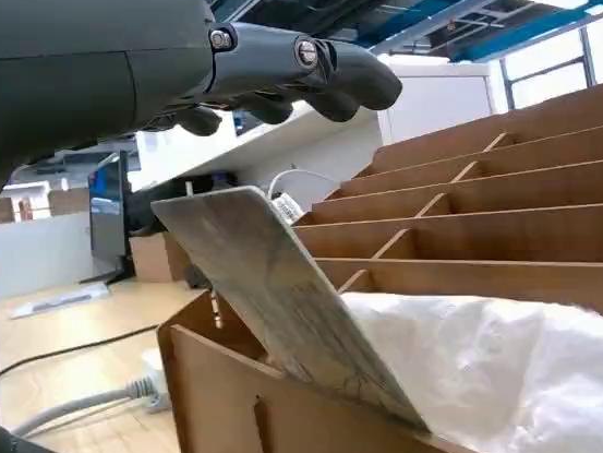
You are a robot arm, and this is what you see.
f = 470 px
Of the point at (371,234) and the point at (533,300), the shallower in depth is the point at (533,300).
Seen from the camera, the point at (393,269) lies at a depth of 150mm.
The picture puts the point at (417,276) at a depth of 143mm.
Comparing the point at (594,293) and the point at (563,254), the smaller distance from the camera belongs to the point at (594,293).
